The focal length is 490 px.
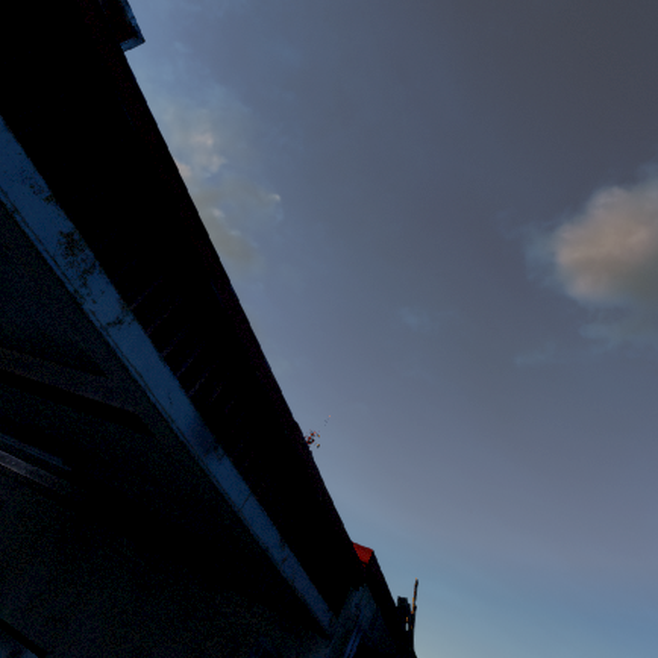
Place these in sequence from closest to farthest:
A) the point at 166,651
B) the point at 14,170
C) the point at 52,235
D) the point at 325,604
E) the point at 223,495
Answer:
the point at 14,170 → the point at 52,235 → the point at 223,495 → the point at 325,604 → the point at 166,651

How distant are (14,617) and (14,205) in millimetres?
7054

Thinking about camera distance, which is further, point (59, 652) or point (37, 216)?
point (59, 652)

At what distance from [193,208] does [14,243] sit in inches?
33.9

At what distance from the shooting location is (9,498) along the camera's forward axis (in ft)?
26.9

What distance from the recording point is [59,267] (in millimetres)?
2125

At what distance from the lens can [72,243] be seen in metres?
2.15

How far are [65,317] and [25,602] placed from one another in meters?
6.44

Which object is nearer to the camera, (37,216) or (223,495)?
(37,216)

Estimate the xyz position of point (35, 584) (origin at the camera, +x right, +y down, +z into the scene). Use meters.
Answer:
(-4.05, 3.51, 6.97)

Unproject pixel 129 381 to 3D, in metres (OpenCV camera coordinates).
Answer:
(-1.06, 0.27, 2.62)

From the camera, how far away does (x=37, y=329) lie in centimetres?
361

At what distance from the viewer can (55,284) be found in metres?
2.18

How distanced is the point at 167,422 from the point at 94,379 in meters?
1.15

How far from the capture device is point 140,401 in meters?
2.77

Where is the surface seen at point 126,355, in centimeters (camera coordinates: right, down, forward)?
(-103, 13, 251)

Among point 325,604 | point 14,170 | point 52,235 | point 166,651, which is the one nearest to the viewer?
point 14,170

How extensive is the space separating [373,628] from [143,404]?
5.56 m

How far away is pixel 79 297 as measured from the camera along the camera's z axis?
7.31 feet

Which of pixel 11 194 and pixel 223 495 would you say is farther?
pixel 223 495

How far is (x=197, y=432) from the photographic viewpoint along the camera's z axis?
3075 millimetres

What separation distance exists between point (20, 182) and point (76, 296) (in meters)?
0.52

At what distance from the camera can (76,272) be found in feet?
7.20
